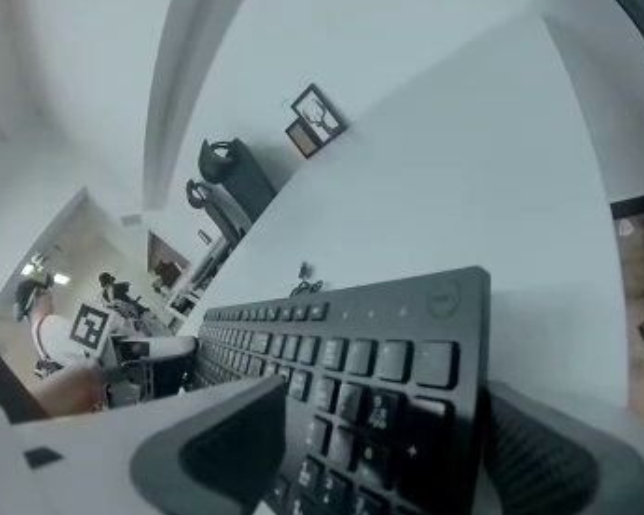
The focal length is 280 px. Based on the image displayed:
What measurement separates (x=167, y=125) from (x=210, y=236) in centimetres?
117.8

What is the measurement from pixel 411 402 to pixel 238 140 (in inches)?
47.77

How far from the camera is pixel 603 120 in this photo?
0.449 metres

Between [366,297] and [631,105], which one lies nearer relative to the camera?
[366,297]

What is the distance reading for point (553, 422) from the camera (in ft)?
0.173

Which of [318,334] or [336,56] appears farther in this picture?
[336,56]

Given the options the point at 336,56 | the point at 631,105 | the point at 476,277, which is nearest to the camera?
the point at 476,277

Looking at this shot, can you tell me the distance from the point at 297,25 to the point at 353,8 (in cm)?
20.3

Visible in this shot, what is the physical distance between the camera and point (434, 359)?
9.4 centimetres

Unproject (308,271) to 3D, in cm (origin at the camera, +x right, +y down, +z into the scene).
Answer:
(-1.5, 1.6, 32.8)

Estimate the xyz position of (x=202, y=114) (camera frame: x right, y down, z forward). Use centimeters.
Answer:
(-60.3, -67.2, 129.4)

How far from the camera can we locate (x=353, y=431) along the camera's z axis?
4.27 inches

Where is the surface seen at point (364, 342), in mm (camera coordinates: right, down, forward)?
(17, 36, 118)

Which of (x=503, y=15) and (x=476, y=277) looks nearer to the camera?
(x=476, y=277)

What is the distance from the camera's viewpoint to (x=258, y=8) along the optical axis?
74.7cm

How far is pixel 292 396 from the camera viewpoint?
0.142 meters

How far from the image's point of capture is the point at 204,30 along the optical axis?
90.8 centimetres

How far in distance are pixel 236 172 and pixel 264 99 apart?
1.239 feet

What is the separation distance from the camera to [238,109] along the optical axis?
1.151m

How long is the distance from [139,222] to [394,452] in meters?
3.703

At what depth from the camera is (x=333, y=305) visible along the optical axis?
143 millimetres

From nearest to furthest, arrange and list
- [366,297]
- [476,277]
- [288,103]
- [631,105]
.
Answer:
1. [476,277]
2. [366,297]
3. [631,105]
4. [288,103]

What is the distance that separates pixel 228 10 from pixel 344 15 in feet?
1.479
